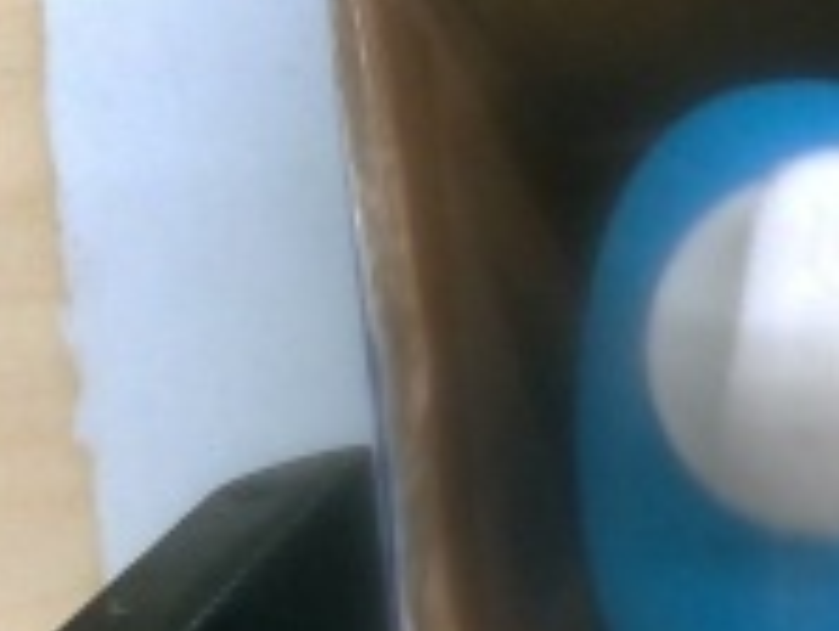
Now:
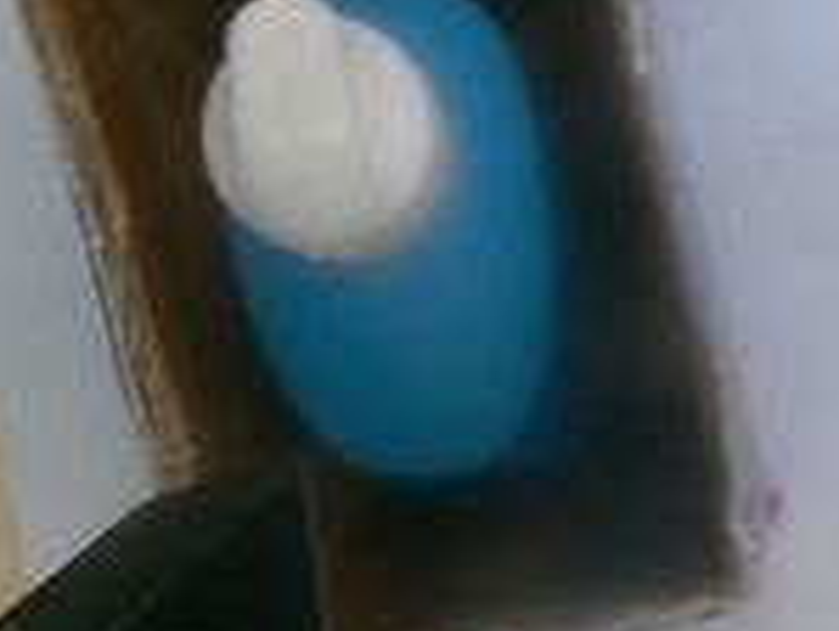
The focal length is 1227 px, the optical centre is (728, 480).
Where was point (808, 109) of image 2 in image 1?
out of view
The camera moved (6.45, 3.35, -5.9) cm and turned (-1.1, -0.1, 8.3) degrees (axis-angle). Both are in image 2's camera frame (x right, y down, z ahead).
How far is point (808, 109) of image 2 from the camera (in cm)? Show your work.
Same point in image 1: out of view, so can't triangulate
Depth: about 35.6 cm
